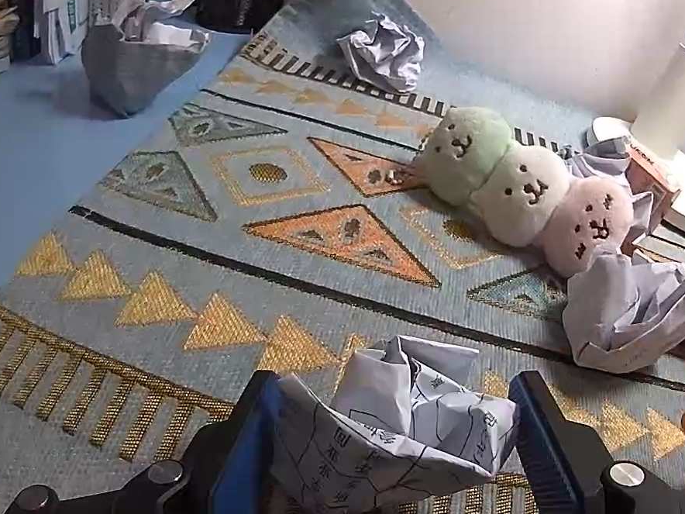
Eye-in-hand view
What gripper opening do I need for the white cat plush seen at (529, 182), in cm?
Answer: ~3.4 cm
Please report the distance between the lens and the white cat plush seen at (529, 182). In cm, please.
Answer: ~21.5 cm
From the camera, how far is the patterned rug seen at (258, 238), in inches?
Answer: ~7.5 in
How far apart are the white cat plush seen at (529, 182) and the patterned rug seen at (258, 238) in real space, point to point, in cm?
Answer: ~12.5 cm
